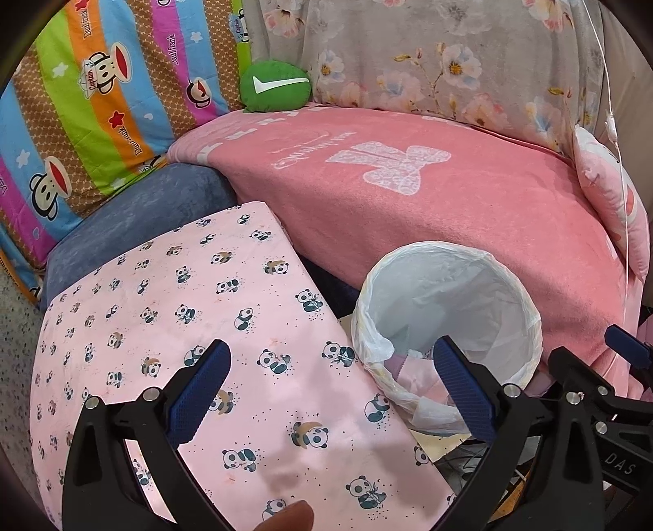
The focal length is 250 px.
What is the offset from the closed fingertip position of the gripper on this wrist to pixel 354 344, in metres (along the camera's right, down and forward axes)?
(0.024, 0.044, 0.122)

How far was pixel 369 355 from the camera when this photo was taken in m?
0.233

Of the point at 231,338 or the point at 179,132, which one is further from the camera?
the point at 179,132

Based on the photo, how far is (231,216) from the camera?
0.461 metres

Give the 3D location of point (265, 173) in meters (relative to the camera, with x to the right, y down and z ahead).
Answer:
(-0.152, -0.214, 0.529)

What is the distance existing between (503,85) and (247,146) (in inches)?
33.89

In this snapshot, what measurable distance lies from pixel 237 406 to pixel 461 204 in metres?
0.431

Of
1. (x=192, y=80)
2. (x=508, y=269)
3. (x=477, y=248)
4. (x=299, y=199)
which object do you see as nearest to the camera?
(x=508, y=269)

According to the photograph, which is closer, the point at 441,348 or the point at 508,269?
the point at 441,348

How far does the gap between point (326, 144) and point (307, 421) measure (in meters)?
0.593

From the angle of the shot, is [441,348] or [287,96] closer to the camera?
[441,348]

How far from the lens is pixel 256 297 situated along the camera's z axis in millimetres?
315

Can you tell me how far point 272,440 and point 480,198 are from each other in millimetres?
480

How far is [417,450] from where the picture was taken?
177mm

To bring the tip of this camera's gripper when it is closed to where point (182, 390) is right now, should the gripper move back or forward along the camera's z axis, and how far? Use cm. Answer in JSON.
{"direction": "back", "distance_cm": 6.1}

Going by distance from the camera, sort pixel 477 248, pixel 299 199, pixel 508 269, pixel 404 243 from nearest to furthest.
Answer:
1. pixel 508 269
2. pixel 477 248
3. pixel 404 243
4. pixel 299 199

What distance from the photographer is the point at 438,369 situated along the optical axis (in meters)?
0.101

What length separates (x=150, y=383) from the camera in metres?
0.224

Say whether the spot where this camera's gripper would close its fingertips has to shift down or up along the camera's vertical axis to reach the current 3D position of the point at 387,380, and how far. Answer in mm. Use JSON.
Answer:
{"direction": "down", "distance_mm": 71}

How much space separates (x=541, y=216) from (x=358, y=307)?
1.313ft

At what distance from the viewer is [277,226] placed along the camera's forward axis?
0.427 metres

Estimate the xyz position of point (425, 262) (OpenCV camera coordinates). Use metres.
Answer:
(0.141, -0.009, 0.361)

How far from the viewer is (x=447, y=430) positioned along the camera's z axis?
7.71 inches

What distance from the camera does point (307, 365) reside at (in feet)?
0.813

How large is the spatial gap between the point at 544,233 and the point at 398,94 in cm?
80.6

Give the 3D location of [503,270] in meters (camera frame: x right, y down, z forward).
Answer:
(0.245, 0.003, 0.300)

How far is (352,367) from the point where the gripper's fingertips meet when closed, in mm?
133
